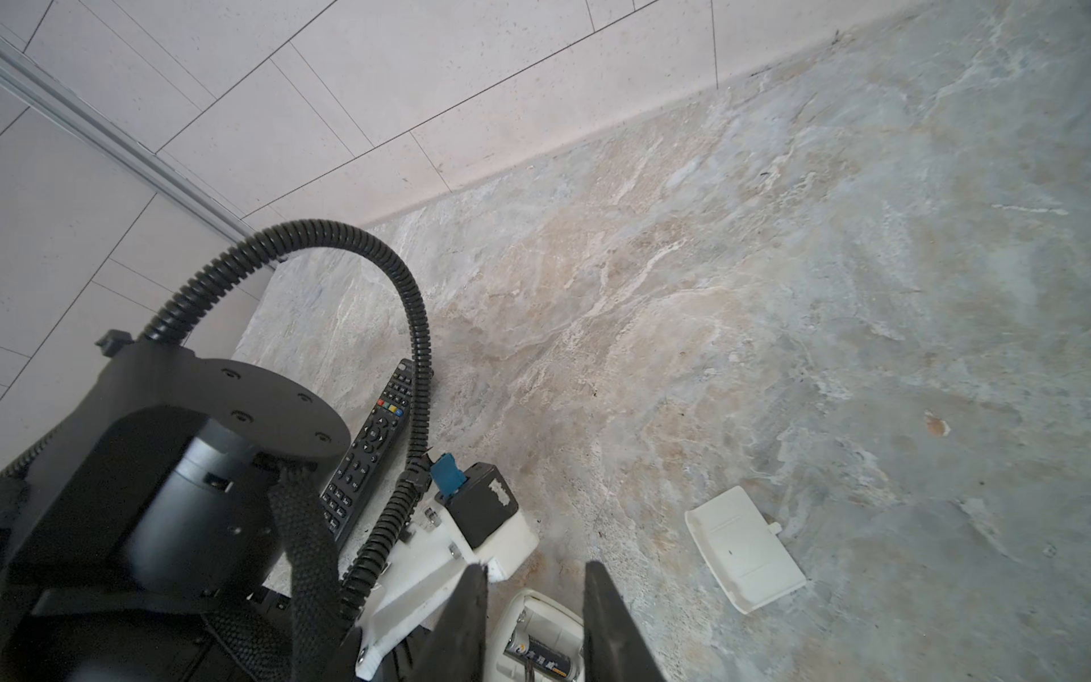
[INFO] the white cover at [744, 549] - width (centimeters): 3.9
[INFO] point-to-point distance the battery at [540, 654]–the black remote at [369, 454] (centimeters): 20.7
[INFO] nearer to lens (the battery at [540, 654] / the black remote at [369, 454]): battery
